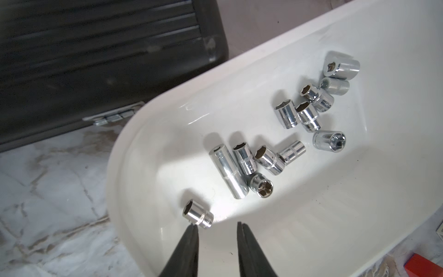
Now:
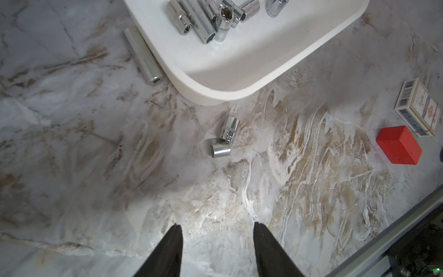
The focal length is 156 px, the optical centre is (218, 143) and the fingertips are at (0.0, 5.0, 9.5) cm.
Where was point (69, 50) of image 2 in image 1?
[88, 212]
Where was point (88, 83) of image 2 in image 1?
[106, 242]
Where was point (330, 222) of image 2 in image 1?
out of view
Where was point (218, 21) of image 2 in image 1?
[253, 186]
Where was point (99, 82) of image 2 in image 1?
[117, 240]
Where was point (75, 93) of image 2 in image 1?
[93, 253]
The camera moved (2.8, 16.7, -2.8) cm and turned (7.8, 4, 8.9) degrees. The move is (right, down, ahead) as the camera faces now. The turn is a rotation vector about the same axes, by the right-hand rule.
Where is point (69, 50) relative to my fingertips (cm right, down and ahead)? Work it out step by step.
Match in image 1: (88, 212)
Lens distortion: small
With the camera's turn undone = (88, 212) rotated by (-7.8, -4, -8.9) degrees = (72, 269)
Disparity in y = 269 - 50 = 219 px
Pixels from centre = 269 - 143 = 126 px
Depth = (focal length * move down - pixels from centre * move ahead) / disparity = (156 * 16.7 - 126 * (-2.8)) / 219 = (2605.2 - (-352.8)) / 219 = 2958 / 219 = 13.5 cm
Right of the camera ~ -13.0 cm
Down from the camera ~ -7.6 cm
From the fingertips = (right, down, depth) - fingertips = (-13.0, -7.6, 13.5) - (0.0, 5.0, 9.5) = (-13.0, -12.6, 4.0) cm
Is that point where the fingertips would close? no
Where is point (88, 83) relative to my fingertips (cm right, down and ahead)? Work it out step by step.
Match in image 1: (106, 242)
Lens distortion: small
With the camera's turn undone = (106, 242) rotated by (-7.8, -4, -8.9) degrees = (96, 303)
Disparity in y = 303 - 83 = 220 px
Pixels from centre = 303 - 143 = 160 px
Depth = (focal length * move down - pixels from centre * move ahead) / disparity = (156 * 16.7 - 160 * (-2.8)) / 220 = (2605.2 - (-448)) / 220 = 3053.2 / 220 = 13.9 cm
Right of the camera ~ -11.7 cm
Down from the camera ~ -5.1 cm
From the fingertips = (right, down, depth) - fingertips = (-11.7, -5.1, 13.9) - (0.0, 5.0, 9.5) = (-11.7, -10.1, 4.4) cm
Is that point where the fingertips would close? no
